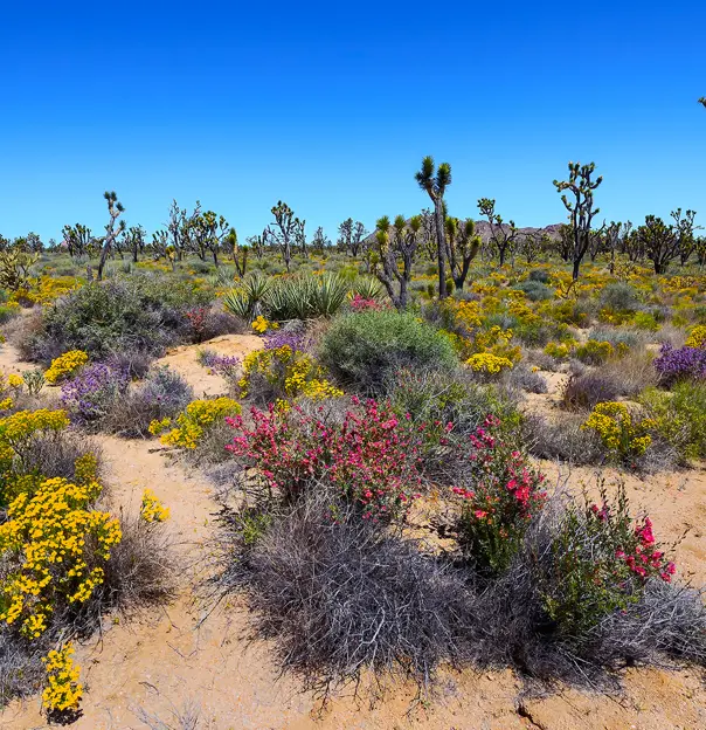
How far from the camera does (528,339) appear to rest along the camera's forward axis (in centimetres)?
1170

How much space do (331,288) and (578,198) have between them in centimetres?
1667

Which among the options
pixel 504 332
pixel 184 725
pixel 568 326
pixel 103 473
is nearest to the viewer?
pixel 184 725

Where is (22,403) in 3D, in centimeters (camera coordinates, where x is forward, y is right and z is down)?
(651, -465, 53)

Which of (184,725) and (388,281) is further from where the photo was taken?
(388,281)

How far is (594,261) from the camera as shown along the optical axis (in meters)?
42.4

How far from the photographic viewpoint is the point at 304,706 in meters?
2.67

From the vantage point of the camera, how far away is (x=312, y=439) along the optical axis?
156 inches

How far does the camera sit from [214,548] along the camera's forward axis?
381cm

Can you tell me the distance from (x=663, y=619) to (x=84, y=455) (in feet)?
16.0

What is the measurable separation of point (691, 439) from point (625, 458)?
984mm

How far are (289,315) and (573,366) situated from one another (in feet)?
22.1

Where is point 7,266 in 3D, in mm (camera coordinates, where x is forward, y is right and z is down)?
(18734, -13991, -4001)

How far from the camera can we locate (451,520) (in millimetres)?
4164

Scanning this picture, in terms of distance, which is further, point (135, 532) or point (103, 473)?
point (103, 473)

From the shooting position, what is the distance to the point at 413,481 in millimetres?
4230

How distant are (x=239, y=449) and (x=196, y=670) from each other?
1.56 metres

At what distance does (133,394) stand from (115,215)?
20.9 m

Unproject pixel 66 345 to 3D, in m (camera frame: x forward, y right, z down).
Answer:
(9.13, -5.67, -0.38)

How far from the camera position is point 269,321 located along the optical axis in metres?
12.0

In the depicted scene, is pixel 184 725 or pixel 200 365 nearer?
pixel 184 725

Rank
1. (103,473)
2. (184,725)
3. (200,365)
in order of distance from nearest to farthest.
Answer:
(184,725), (103,473), (200,365)

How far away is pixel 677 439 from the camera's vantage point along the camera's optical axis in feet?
18.3
